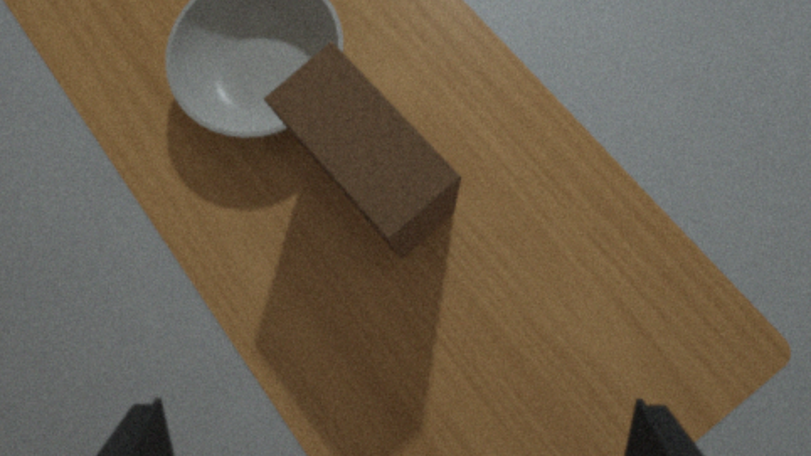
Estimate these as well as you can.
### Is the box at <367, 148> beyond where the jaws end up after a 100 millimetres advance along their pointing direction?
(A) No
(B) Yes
(B)

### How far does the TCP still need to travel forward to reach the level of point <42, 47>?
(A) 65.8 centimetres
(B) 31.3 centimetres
(B)

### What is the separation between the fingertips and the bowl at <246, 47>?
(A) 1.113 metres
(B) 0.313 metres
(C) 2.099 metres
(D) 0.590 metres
(B)

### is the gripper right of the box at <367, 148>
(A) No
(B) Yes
(B)

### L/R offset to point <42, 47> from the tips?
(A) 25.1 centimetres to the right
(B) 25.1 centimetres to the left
(B)

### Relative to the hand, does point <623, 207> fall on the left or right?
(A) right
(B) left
(A)

